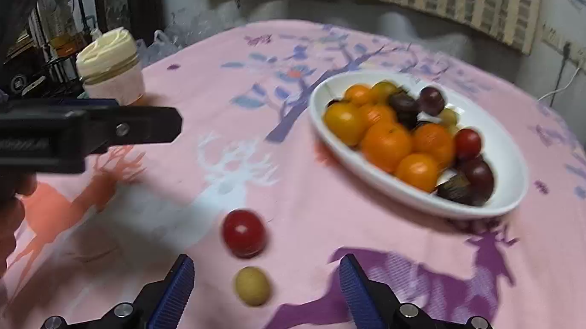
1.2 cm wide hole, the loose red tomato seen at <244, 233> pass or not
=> No
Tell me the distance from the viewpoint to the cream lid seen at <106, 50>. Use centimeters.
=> 22.4 cm
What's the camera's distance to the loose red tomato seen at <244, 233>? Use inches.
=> 6.4 in
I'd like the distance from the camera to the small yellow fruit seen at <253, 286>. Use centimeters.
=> 14.1 cm
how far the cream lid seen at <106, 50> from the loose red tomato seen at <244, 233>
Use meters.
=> 0.258 m
